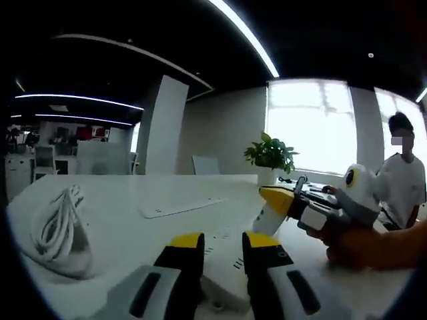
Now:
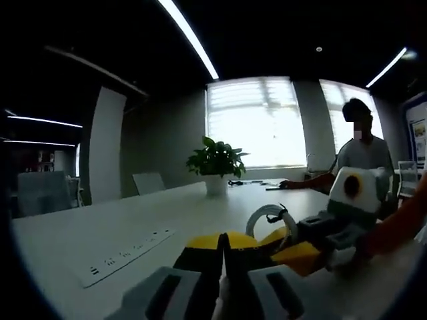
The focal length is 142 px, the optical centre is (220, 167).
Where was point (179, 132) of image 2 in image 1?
[239, 124]
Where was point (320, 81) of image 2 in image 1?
[375, 89]
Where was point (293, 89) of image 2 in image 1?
[349, 95]
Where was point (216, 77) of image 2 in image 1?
[277, 76]
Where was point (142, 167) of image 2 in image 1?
[199, 152]
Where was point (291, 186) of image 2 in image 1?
[333, 191]
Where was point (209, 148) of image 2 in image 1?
[265, 143]
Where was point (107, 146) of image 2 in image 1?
[168, 128]
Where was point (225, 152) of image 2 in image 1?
[279, 148]
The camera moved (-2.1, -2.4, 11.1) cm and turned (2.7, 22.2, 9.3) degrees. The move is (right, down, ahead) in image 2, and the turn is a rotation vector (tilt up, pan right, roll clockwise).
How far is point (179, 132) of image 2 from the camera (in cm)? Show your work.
Match in image 1: (239, 124)
Lens distortion: small
Without the rotation = (239, 124) rotated by (-2.7, -22.2, -9.3) degrees = (176, 132)
Shift in x = 176 − 179 = -3 px, too small to triangulate
Depth by eye ≈ 254.9 cm
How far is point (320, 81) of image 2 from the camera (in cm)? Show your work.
Match in image 1: (375, 89)
Lens distortion: too large to triangulate
Depth by eye ≈ 189.1 cm
